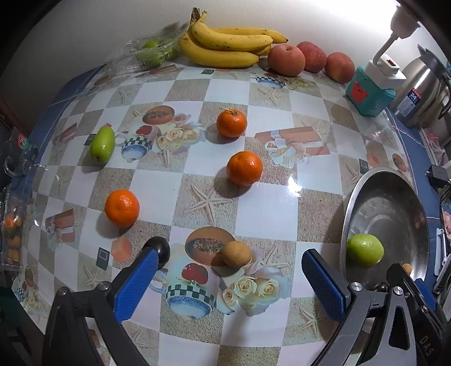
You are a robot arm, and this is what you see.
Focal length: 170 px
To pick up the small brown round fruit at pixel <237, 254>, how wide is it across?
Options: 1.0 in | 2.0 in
1.0 in
